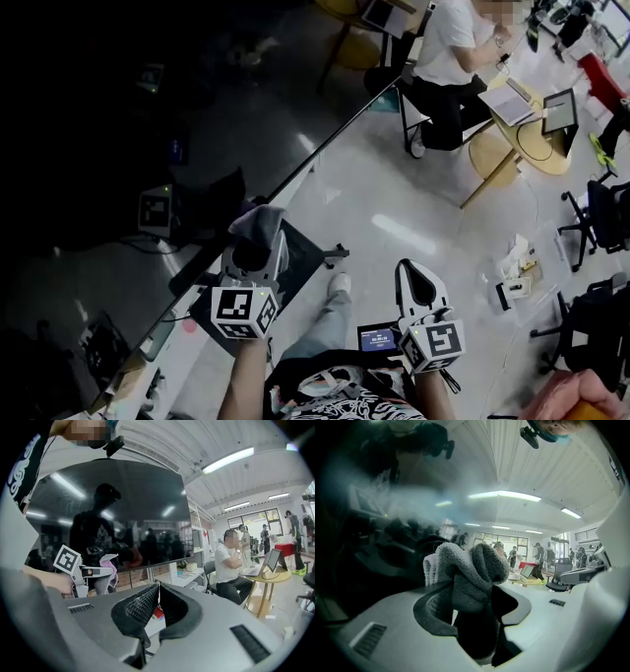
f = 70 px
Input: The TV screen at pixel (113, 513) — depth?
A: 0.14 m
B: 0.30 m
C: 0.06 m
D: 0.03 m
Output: B
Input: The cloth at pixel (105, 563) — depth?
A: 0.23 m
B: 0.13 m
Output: A
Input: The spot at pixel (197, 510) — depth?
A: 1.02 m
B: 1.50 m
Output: B
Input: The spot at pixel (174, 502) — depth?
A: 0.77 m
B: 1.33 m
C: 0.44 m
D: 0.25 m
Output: C
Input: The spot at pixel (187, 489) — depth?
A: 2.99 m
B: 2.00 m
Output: B
